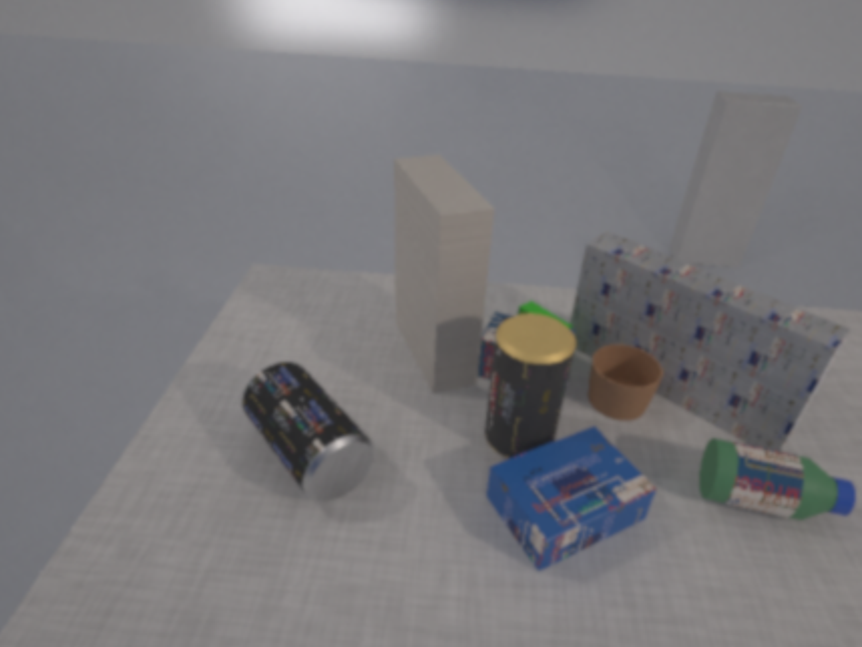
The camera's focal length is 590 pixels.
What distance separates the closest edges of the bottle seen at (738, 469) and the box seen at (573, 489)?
Around 5 centimetres

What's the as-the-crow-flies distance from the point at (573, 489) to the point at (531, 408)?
Around 7 centimetres

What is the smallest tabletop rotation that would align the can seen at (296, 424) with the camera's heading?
Around 39°

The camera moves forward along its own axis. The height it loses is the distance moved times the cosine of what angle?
Around 55°

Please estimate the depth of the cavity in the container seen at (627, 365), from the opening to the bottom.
Around 4 centimetres

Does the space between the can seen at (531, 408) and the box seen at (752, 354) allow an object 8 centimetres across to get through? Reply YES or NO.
YES

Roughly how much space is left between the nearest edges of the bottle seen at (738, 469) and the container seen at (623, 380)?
Around 7 centimetres

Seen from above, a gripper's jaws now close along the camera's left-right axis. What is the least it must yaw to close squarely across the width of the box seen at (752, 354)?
Around 46°

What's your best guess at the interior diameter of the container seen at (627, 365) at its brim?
Around 6 centimetres

